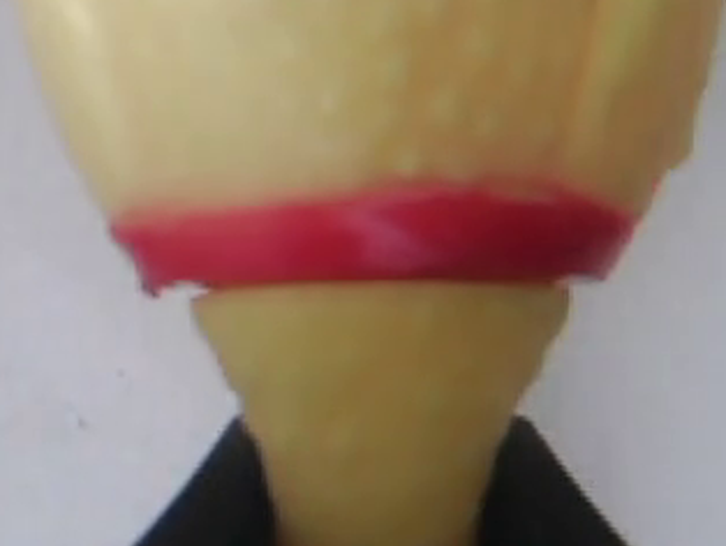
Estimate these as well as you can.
**As seen in the photo, which lies farther from the camera: the spot at pixel x=673, y=466 or the spot at pixel x=470, y=49? Answer in a sentence.**
The spot at pixel x=673, y=466 is further.

**Which is the more faraway one, the spot at pixel x=202, y=190 or the spot at pixel x=3, y=461? Answer in a sentence.**
That's the spot at pixel x=3, y=461.

**Depth estimate for the spot at pixel x=556, y=146, please. Answer in meters. Answer in a sentence.**
The spot at pixel x=556, y=146 sits about 0.094 m away.

**Determine whether the spot at pixel x=84, y=505 is positioned at a distance of less than 0.1 m from the camera. True or false?**
False

**How far is the spot at pixel x=493, y=54 from me, looking through this camera? Answer in meters. Tell me briefly.**
About 0.090 m from the camera.

**How far are the spot at pixel x=470, y=49 and the spot at pixel x=202, y=190 from each other? Answer in meters. Tell me briefly.**
~0.025 m

